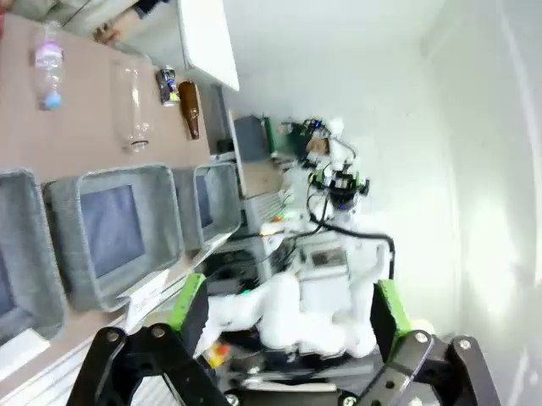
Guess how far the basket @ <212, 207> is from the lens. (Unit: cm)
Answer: Approximately 104 cm.
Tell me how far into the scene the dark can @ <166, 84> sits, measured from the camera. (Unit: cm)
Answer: Approximately 80 cm.
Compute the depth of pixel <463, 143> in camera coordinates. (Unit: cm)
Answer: Approximately 285 cm.
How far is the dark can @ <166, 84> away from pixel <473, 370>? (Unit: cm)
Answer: Approximately 91 cm.
